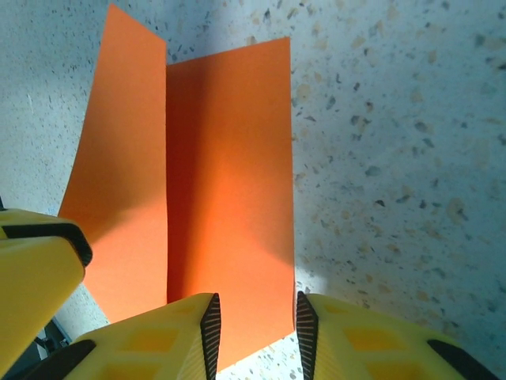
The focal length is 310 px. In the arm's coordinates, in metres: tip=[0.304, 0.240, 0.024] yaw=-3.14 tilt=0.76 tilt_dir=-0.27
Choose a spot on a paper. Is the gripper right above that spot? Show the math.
Paper: at (221, 174)
Going straight down, the gripper lands at: (291, 285)
Offset right in the picture ≈ -0.031 m
Offset up in the picture ≈ 0.034 m
Picture right, in the arm's axes = (cos(yaw), sin(yaw)) = (cos(-3.14), sin(-3.14)) = (-1.000, -0.002)
Picture up, in the arm's axes = (-sin(yaw), cos(yaw)) = (0.002, -1.000)
Move = offset right × picture right + offset up × picture up = -0.031 × (-1.000, -0.002) + 0.034 × (0.002, -1.000) = (0.031, -0.034) m
New position = tip + move = (0.304, 0.240) + (0.031, -0.034) = (0.335, 0.206) m
Length of the move = √(0.031² + (-0.034)²) = 0.046 m
Lined up (within 0.02 m)? 0.046 ≥ 0.02, so no
